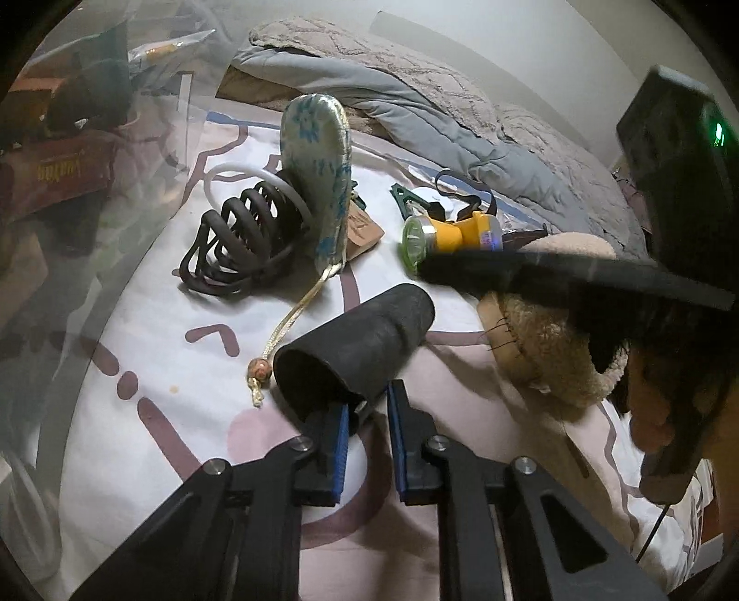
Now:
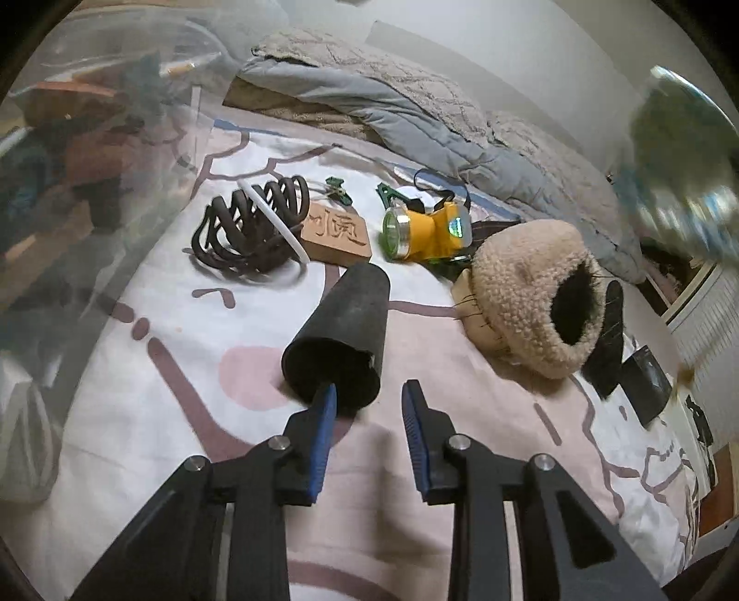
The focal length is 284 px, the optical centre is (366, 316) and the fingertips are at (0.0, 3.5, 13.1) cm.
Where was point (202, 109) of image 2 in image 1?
[193, 101]
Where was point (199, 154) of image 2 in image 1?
[191, 151]
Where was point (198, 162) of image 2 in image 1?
[190, 161]
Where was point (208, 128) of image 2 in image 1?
[201, 122]
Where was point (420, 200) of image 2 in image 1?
[439, 204]
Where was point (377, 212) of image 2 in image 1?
[393, 218]
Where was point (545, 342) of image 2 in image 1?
[575, 368]
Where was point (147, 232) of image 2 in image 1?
[130, 249]
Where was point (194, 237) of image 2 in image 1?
[183, 263]
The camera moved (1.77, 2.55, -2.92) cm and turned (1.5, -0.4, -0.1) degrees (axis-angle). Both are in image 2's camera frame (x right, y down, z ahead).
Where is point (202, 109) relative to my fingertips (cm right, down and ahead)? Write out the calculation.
In image 1: (193, 101)
Lens distortion: too large to triangulate
Estimated depth ≈ 15.5 cm
Right of the camera ≈ -13.3 cm
Down from the camera ≈ -16.8 cm
Offset = (right, down, depth) - fingertips = (-13.3, -16.8, 15.5) - (0.0, 3.5, 13.1) = (-13.3, -20.3, 2.4) cm
Between the fingers? no
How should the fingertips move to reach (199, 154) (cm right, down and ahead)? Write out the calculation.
In image 1: (191, 151)
Lens distortion: too large to triangulate
Estimated depth ≈ 20.5 cm
Right of the camera ≈ -16.1 cm
Down from the camera ≈ -15.6 cm
Offset = (right, down, depth) - fingertips = (-16.1, -15.6, 20.5) - (0.0, 3.5, 13.1) = (-16.1, -19.1, 7.4) cm
Between the fingers? no
